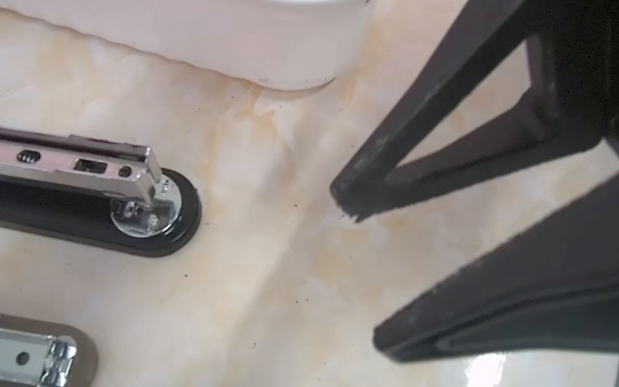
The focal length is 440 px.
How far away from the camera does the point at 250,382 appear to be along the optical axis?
16.7 cm

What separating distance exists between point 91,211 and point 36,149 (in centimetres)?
2.9

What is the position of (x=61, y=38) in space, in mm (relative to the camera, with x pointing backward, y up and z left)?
(-230, 73, 126)

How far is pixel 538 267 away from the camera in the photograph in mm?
72

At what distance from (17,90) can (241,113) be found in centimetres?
10.6

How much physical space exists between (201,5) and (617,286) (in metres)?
0.166

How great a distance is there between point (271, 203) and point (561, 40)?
0.428ft

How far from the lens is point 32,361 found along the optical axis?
5.94 inches

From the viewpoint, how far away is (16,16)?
234mm

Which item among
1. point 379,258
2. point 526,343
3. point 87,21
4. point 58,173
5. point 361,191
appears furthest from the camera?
point 87,21

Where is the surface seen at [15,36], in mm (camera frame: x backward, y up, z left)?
(-229, 74, 149)

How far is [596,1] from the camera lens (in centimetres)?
9.4

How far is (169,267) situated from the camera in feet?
0.604

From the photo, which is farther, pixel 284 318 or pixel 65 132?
pixel 65 132

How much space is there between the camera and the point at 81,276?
0.180 m

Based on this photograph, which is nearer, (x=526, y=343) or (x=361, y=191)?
(x=526, y=343)

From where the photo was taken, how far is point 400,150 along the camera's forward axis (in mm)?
110

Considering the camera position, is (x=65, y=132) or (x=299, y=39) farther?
(x=65, y=132)

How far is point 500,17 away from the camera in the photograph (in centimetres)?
9.3

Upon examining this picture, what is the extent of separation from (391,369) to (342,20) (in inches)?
5.28

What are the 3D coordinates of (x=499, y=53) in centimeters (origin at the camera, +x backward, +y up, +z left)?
(-9.7, 2.9, -4.2)

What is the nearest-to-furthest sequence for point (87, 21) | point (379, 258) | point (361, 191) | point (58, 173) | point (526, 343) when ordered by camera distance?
1. point (526, 343)
2. point (361, 191)
3. point (58, 173)
4. point (379, 258)
5. point (87, 21)

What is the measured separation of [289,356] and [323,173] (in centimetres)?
7.9
